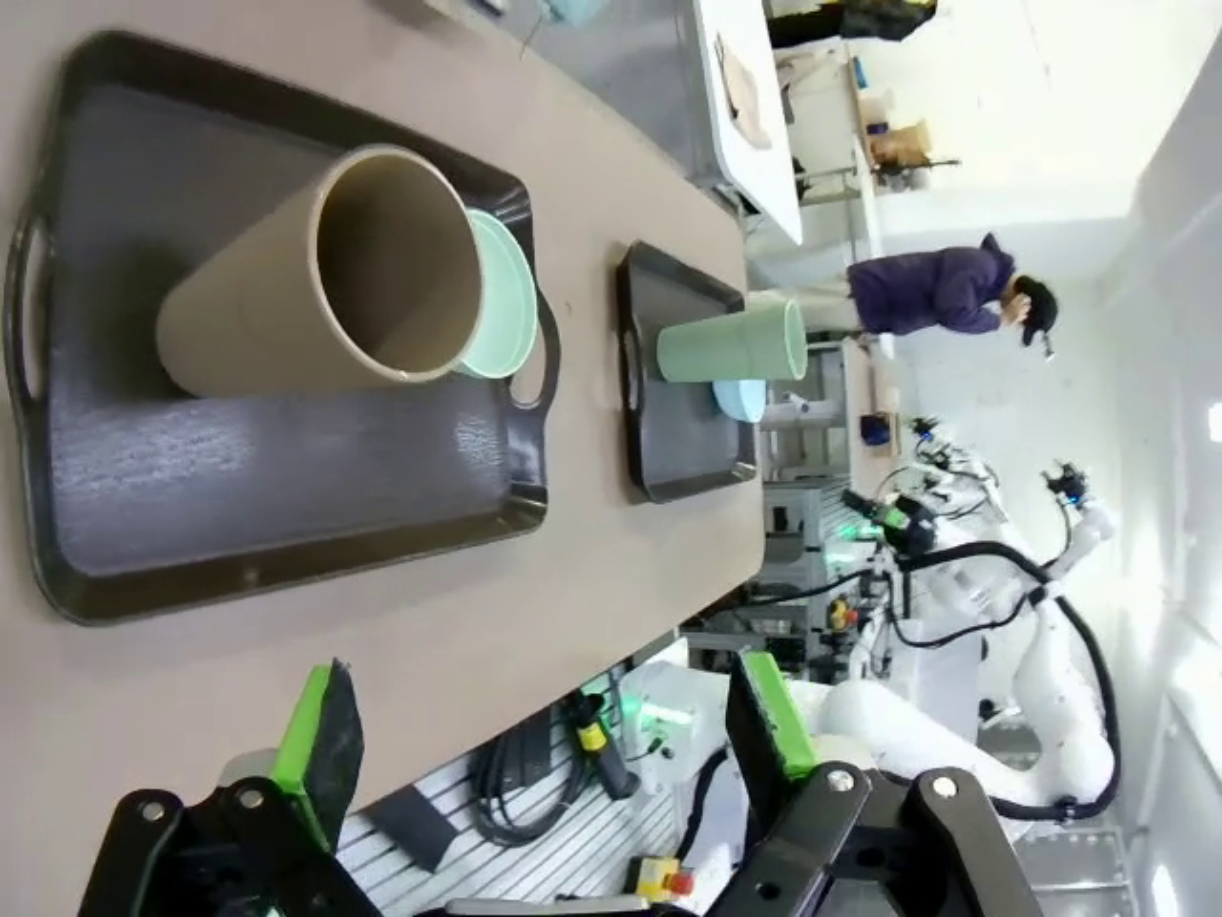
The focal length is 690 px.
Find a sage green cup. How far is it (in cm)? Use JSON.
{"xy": [757, 342], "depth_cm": 72.0}
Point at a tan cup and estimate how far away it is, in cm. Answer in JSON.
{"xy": [350, 287], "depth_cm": 31.2}
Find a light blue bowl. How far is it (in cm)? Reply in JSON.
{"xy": [739, 400], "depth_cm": 90.7}
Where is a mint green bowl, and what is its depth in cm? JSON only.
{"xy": [503, 342], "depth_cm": 46.8}
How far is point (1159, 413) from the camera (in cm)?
302.3
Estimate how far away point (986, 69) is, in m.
3.476
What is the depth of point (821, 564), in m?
2.321
